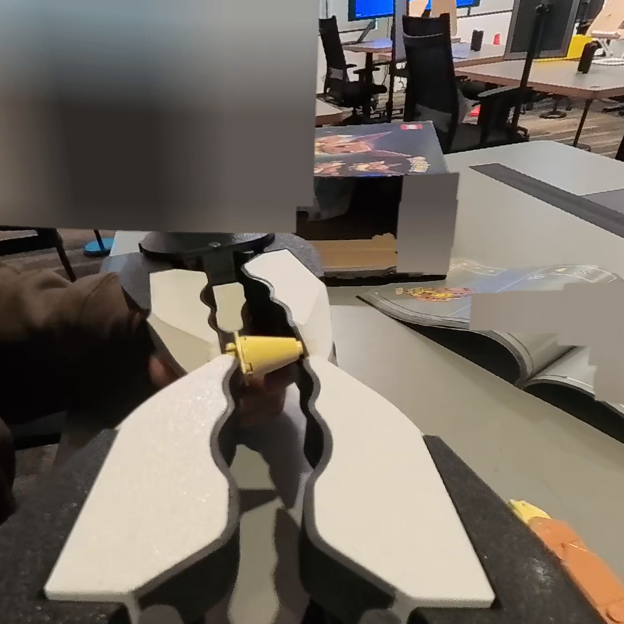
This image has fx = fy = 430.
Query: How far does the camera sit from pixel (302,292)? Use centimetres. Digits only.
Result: 18.4
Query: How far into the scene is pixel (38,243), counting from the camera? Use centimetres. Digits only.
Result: 164.0
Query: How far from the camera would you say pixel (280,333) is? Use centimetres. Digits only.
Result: 17.7
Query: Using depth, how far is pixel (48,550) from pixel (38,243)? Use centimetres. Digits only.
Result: 190.5
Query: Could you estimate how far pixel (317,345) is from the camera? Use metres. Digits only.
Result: 0.155
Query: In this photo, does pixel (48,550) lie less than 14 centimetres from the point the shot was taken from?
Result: Yes.
